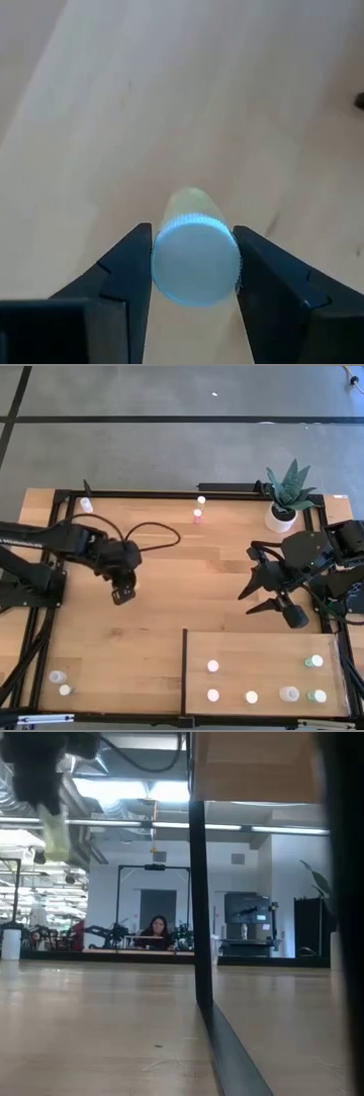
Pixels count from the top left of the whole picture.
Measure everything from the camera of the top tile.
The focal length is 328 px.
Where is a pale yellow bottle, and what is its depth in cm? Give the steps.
Location: (193, 252)
Opposite edges: (153, 246), (238, 246)
Size in the image = 238 − 153 = 85 px
Actual size ≈ 2.4 cm
Distance from the camera = focal length × actual size / size in the image = 328 × 2.4 / 85 = 9.3 cm
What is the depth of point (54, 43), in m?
0.27
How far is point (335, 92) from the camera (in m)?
0.30
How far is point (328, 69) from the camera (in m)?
0.30
